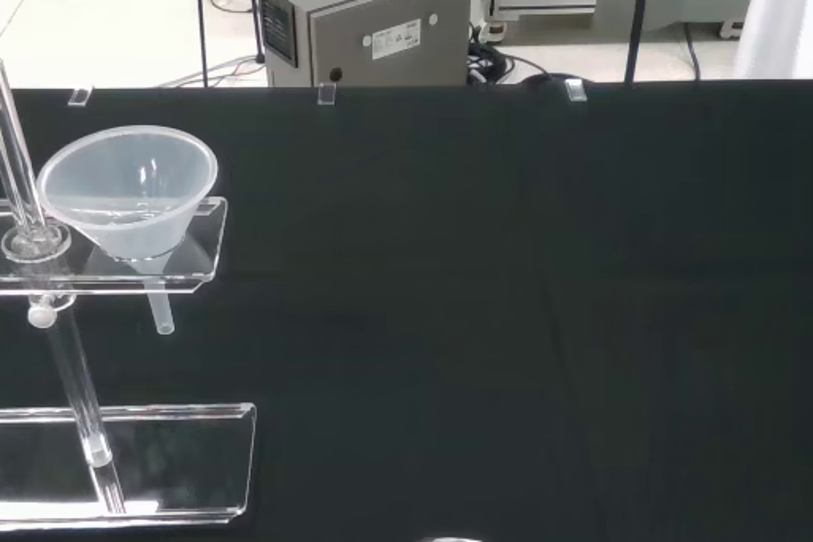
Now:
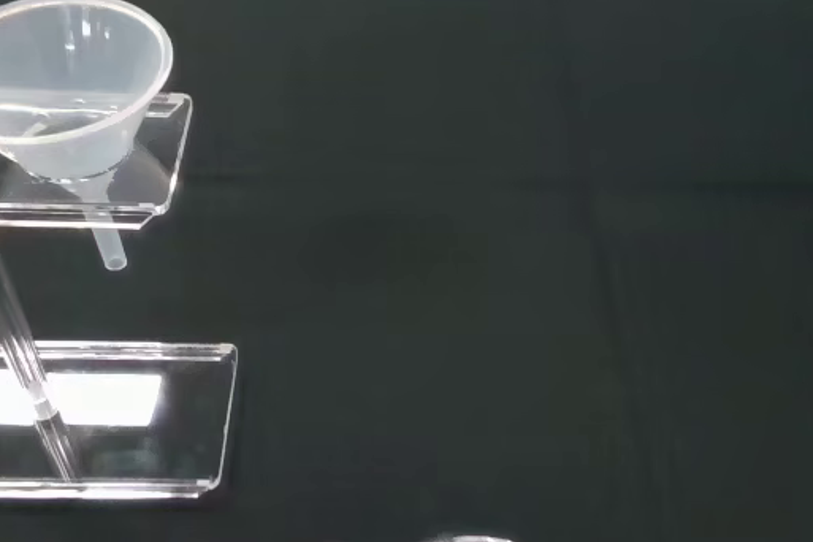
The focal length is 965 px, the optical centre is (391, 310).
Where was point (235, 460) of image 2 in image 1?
[257, 493]
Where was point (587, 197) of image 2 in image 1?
[541, 280]
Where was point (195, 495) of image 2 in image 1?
[226, 520]
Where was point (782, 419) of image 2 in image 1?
[702, 446]
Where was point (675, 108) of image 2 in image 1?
[613, 208]
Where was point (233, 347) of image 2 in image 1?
[252, 406]
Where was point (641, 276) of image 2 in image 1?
[586, 340]
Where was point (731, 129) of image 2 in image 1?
[659, 223]
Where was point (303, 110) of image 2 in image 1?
[304, 219]
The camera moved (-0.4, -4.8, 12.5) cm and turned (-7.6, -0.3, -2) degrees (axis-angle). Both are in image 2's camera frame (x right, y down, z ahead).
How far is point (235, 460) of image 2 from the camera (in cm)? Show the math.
In image 1: (257, 493)
Lens distortion: small
Corrected for the turn = (257, 493) rotated by (7.6, 0.3, 2) degrees = (260, 358)
Shift in y = 358 - 460 = -102 px
Pixels from centre = 358 - 310 = 48 px
Depth = (focal length · move down - pixels from centre · move ahead) / shift = (965 · (-4.8) - 48 · 12.5) / (-102) = (-4632 - 600) / (-102) = -5232 / (-102) = 51.3 cm
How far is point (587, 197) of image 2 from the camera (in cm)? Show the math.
In image 1: (541, 280)
Lens distortion: small
Corrected for the turn = (541, 280) rotated by (7.6, 0.3, 2) degrees = (551, 156)
Shift in y = 156 - 197 = -41 px
Pixels from centre = 156 - 310 = -154 px
Depth = (focal length · move down - pixels from centre · move ahead) / shift = (965 · (-4.8) - (-154) · 12.5) / (-41) = (-4632 - (-1925)) / (-41) = -2707 / (-41) = 66.0 cm
